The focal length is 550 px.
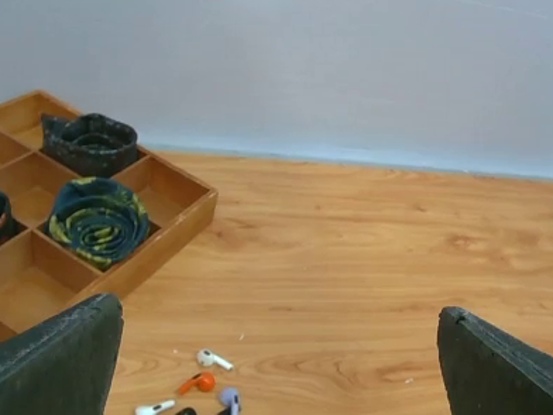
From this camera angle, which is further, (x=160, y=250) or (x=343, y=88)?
(x=343, y=88)

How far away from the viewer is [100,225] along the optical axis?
0.520 metres

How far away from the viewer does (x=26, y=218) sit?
552 millimetres

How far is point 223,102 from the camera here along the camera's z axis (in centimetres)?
72.6

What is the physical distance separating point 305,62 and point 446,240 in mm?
289

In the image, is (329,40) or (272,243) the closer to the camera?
(272,243)

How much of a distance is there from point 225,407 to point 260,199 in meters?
0.291

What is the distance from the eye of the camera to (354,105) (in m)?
0.767

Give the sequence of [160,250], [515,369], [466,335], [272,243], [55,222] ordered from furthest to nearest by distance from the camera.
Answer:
1. [272,243]
2. [160,250]
3. [55,222]
4. [466,335]
5. [515,369]

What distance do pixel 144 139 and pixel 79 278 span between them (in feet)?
0.968

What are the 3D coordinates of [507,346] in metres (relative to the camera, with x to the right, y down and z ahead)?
(0.046, 0.027, 0.107)

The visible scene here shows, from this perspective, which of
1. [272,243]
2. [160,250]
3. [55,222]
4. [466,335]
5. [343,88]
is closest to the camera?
[466,335]

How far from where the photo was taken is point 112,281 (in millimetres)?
475

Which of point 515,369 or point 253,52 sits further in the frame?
point 253,52

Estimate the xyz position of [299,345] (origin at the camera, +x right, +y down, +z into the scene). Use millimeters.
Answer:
(22, 132, 519)

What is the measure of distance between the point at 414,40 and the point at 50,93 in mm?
459

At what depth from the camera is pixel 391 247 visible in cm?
66.8

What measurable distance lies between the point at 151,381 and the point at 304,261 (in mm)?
225

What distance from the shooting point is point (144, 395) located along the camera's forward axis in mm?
441

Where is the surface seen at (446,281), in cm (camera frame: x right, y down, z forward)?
(20.0, 8.7, 64.3)

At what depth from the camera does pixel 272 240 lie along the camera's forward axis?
62.6 centimetres

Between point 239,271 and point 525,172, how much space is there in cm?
58.7

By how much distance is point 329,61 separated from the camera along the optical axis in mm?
717
